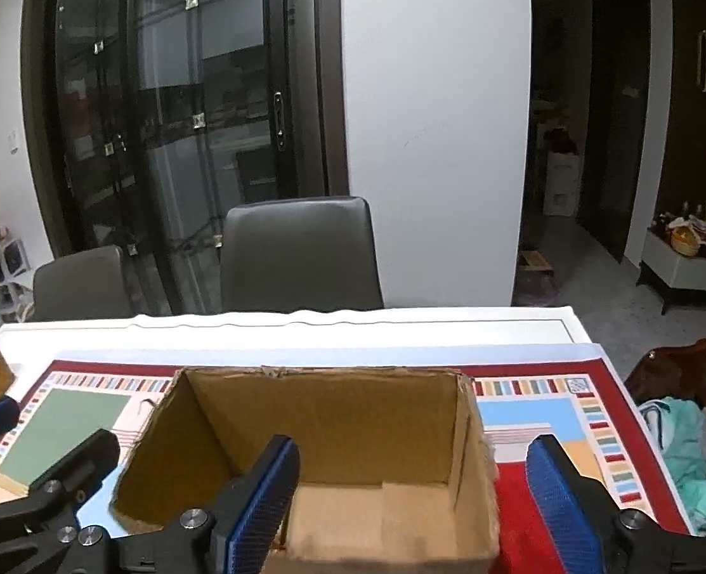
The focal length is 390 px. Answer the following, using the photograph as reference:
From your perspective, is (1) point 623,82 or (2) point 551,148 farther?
(2) point 551,148

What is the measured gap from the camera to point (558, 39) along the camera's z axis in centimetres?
282.9

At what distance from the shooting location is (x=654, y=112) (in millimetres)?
1709

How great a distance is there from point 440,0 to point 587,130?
95.67 inches

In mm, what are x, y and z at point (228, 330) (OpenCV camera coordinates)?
(-213, 69, 640)

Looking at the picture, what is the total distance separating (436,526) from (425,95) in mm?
1191

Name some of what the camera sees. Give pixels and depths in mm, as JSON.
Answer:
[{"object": "open cardboard box", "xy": [343, 409], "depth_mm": 299}]

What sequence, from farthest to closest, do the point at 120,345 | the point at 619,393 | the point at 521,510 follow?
the point at 120,345
the point at 619,393
the point at 521,510

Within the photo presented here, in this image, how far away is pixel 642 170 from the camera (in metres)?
1.949

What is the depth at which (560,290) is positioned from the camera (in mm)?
2036

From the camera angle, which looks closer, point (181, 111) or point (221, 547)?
point (221, 547)

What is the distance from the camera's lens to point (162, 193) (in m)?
1.546

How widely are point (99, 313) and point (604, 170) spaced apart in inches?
128.71

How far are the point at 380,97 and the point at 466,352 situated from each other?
95.5cm

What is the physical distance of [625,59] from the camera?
6.456 ft

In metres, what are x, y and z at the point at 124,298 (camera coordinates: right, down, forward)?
(-0.547, 0.011, 0.816)

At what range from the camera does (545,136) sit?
3069mm

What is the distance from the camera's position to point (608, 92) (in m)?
2.353
